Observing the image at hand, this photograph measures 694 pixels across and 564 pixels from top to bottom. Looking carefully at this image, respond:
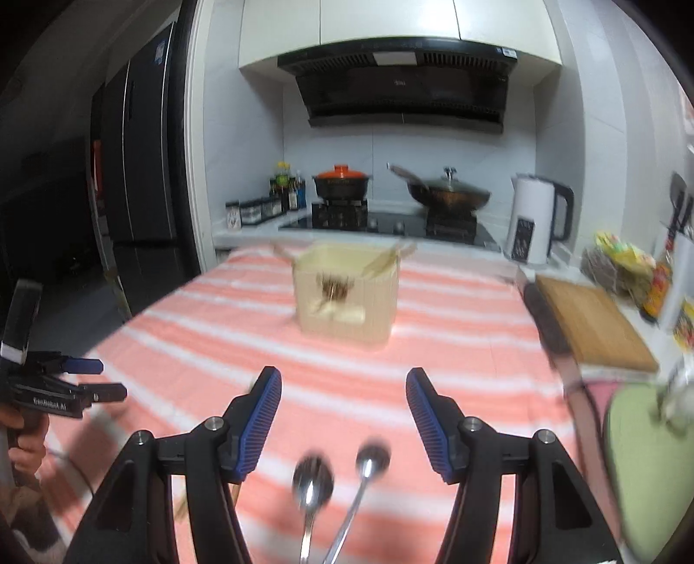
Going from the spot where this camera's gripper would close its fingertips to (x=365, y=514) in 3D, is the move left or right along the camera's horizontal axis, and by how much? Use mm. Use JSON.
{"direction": "right", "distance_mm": 21}

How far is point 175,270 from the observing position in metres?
0.979

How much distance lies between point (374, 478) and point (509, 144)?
1309mm

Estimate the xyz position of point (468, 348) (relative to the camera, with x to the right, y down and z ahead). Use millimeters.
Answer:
(208, 80, 401)

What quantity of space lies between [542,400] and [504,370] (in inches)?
3.20

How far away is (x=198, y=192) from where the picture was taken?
2.590 feet

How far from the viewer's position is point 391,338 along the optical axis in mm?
438

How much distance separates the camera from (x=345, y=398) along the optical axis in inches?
12.92

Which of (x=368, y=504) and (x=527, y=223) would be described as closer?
(x=368, y=504)

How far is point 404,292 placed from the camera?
1.899 ft

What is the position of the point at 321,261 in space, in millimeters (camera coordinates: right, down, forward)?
(-40, -72, 500)

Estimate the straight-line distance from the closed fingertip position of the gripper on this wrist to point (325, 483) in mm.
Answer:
159

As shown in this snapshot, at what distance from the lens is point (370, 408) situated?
1.023 ft

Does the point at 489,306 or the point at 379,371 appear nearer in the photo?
the point at 379,371

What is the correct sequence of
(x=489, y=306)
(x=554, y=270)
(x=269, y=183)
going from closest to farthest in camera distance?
(x=489, y=306) < (x=554, y=270) < (x=269, y=183)

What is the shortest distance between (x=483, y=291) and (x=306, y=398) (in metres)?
0.482

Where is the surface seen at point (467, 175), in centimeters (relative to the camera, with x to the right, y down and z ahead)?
(56.7, -56.5, 102.1)

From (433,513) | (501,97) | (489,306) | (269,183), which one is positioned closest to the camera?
(433,513)

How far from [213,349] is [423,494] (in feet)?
1.254

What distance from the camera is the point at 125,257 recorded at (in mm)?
1141

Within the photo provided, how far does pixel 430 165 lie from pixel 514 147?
1.397 ft

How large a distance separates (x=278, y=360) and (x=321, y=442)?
160 mm

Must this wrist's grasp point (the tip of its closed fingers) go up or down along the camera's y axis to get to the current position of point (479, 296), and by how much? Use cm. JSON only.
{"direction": "up", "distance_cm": 4.4}

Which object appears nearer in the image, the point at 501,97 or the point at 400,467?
the point at 400,467

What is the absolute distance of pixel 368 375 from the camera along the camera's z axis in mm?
364

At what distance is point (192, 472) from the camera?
0.172 ft

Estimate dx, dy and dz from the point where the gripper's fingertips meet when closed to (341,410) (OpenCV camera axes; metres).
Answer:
(-0.003, 0.099, 0.181)
